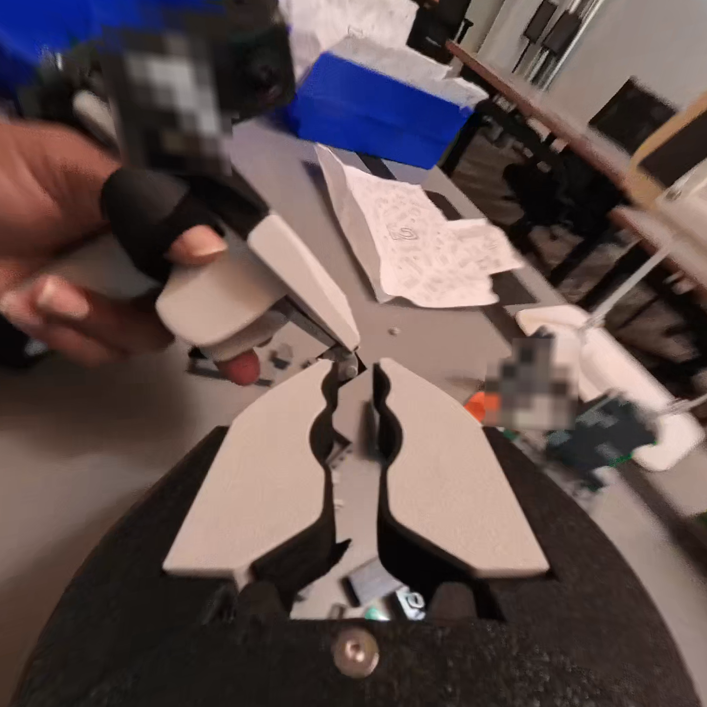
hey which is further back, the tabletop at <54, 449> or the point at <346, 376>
That would be the tabletop at <54, 449>.

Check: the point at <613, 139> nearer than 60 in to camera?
nope

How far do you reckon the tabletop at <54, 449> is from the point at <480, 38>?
Close to 234.6 in.

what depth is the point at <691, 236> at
It's about 14.4 in away.

